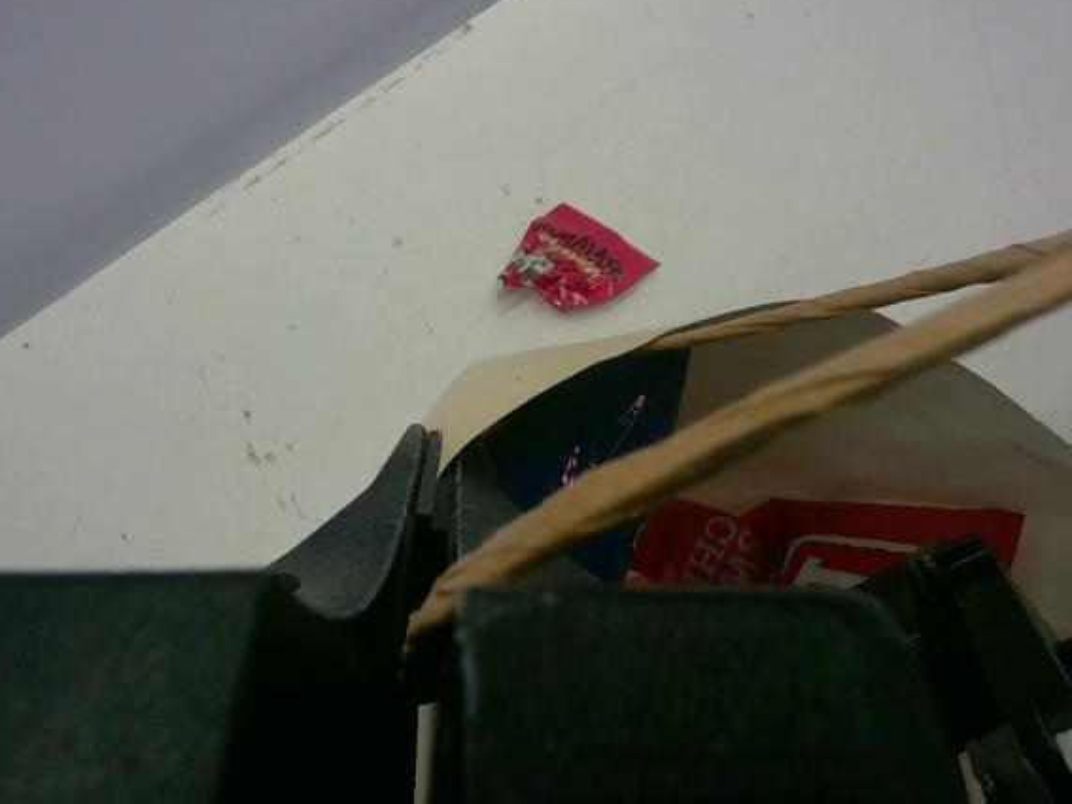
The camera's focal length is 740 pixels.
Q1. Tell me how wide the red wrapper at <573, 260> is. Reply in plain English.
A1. 7.7 centimetres, roughly.

